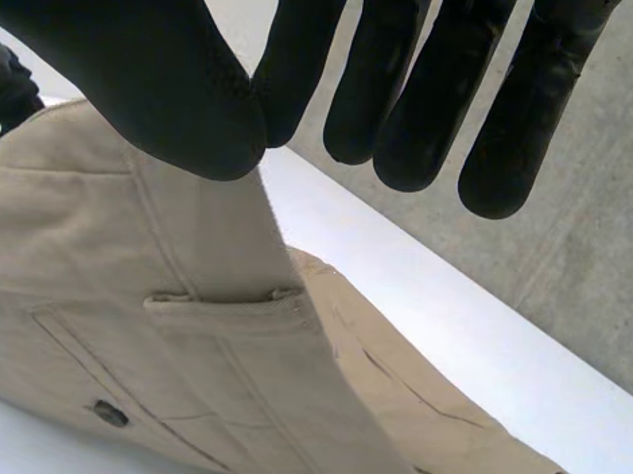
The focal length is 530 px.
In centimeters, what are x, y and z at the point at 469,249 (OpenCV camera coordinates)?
(21.1, 1.7, 72.8)

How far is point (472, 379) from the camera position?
505 millimetres

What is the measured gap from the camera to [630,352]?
60.2cm

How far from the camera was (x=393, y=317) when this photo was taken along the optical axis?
556 millimetres

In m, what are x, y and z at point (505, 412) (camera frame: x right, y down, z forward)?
(0.168, 0.156, 0.476)

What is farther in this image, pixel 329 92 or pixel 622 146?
pixel 329 92

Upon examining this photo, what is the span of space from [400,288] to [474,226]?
0.17m

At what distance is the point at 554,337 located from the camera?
0.66m

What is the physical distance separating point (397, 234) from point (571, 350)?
26.8 cm

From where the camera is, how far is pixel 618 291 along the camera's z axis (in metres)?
0.61

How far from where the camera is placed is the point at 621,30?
0.59 m

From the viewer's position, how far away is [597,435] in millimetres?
500

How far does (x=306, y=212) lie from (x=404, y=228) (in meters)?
0.18

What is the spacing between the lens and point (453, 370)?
1.658ft

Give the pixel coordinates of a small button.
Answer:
(111, 414)

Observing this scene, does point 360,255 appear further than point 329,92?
No

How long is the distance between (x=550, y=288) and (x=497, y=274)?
0.07 metres
